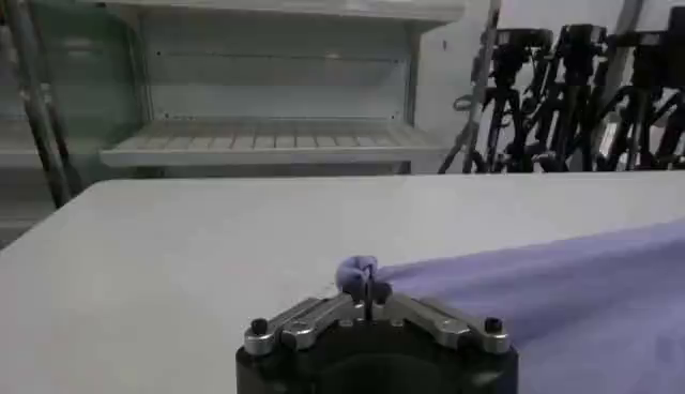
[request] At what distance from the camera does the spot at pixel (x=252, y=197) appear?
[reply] About 49.3 cm.
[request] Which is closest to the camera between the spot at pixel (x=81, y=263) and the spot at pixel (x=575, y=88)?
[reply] The spot at pixel (x=81, y=263).
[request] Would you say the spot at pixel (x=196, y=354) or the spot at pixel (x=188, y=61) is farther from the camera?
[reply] The spot at pixel (x=188, y=61).
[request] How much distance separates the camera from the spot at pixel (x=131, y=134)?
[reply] About 102.0 cm.
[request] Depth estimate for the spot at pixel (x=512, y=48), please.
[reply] About 105.1 cm.
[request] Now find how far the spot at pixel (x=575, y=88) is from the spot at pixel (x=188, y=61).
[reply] About 127.2 cm.
